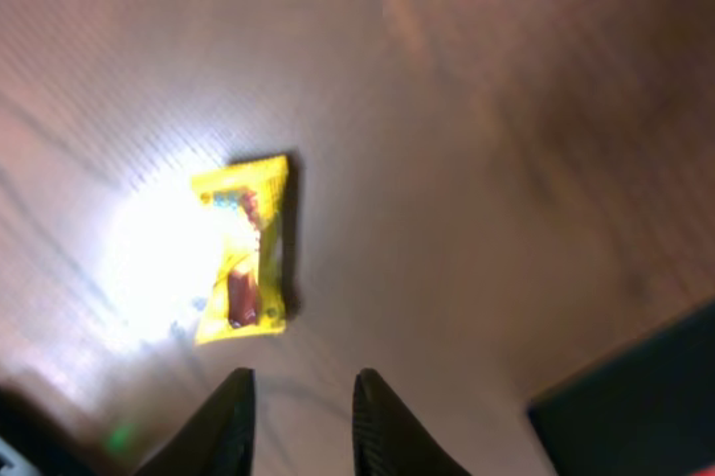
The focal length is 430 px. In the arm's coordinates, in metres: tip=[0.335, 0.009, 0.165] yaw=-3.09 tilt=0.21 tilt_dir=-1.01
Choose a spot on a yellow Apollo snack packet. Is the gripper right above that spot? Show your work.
Yellow Apollo snack packet: at (240, 191)
Spot straight below the gripper: (329, 217)
Error right in the picture ≈ -0.048 m
Error up in the picture ≈ 0.020 m
Picture right, in the arm's axes = (cos(yaw), sin(yaw)) = (cos(-3.09), sin(-3.09)) = (-0.999, -0.052)
Picture up, in the arm's axes = (-sin(yaw), cos(yaw)) = (0.052, -0.999)
Move = error right × picture right + error up × picture up = -0.048 × (-0.999, -0.052) + 0.020 × (0.052, -0.999) = (0.049, -0.017) m
Goal = tip + move = (0.335, 0.009) + (0.049, -0.017) = (0.384, -0.008) m
Length of the move = √(0.049² + (-0.017)²) = 0.052 m
Lined up (within 0.02 m)? 0.052 ≥ 0.02, so no
